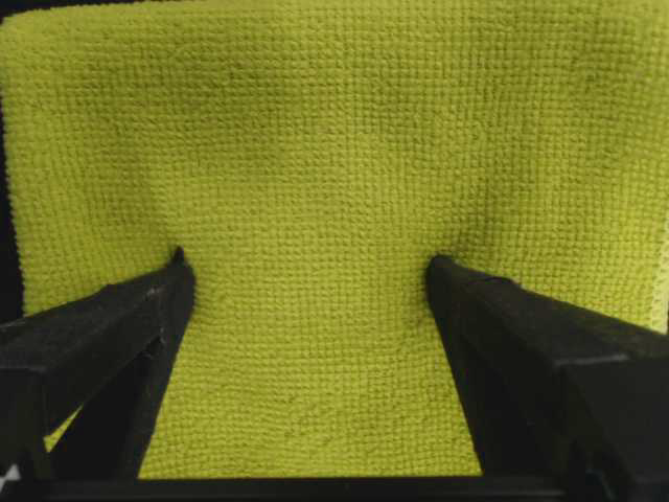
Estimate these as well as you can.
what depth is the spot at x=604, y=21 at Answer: It's 14.9 centimetres away.
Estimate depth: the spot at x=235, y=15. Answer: That's 14.6 centimetres.
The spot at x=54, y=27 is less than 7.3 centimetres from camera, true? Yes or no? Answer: No
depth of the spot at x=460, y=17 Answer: 14.8 centimetres from the camera.
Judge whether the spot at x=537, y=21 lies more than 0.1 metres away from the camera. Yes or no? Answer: Yes
